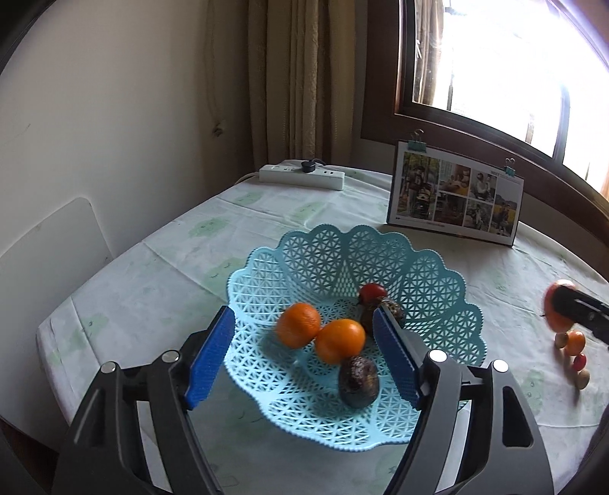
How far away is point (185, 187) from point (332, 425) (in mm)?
737

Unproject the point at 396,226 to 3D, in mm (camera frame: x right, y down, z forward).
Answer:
(157, -39, 369)

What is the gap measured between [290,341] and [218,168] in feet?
2.39

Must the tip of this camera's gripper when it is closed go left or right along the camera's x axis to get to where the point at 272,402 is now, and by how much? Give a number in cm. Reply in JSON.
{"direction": "left", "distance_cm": 1.9}

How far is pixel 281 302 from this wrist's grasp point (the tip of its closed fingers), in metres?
0.10

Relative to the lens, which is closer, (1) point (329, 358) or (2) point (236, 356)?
(2) point (236, 356)

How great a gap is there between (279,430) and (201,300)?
15.6cm

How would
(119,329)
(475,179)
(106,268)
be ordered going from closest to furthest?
(119,329) → (106,268) → (475,179)

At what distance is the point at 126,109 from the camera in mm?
385

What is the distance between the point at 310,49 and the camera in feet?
1.68

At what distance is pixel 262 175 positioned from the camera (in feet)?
1.64

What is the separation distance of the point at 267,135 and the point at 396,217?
60.4 centimetres

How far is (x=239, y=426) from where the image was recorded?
135 mm

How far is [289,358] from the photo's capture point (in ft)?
0.60

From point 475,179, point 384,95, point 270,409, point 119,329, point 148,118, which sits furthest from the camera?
point 384,95

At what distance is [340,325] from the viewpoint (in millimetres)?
174

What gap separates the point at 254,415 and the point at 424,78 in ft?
3.62

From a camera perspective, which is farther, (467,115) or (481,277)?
(467,115)

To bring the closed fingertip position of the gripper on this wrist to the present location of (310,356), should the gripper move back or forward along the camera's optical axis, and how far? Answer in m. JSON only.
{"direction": "forward", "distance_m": 0.057}

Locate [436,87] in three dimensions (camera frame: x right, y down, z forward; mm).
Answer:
(562, -682, 685)

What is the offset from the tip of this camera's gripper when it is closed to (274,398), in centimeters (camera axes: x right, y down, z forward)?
(-1.8, 6.2, 0.0)

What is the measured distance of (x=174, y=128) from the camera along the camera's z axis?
54.4 cm

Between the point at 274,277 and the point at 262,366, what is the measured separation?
0.293ft

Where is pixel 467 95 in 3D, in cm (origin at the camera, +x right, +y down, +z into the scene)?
(68.8, -64.3, 62.5)

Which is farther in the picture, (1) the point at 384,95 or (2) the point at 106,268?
(1) the point at 384,95

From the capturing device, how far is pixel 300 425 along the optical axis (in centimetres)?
10.9

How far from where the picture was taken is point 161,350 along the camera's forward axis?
0.18 metres
